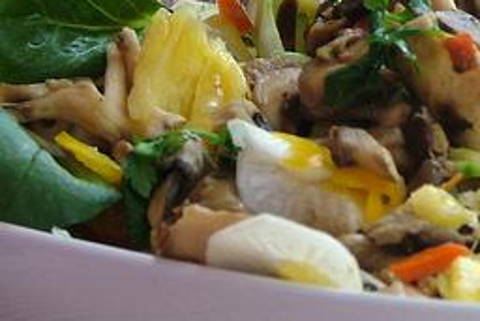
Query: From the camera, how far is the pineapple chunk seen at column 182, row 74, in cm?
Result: 63 centimeters
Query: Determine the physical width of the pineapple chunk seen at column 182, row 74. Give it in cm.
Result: 3 centimeters
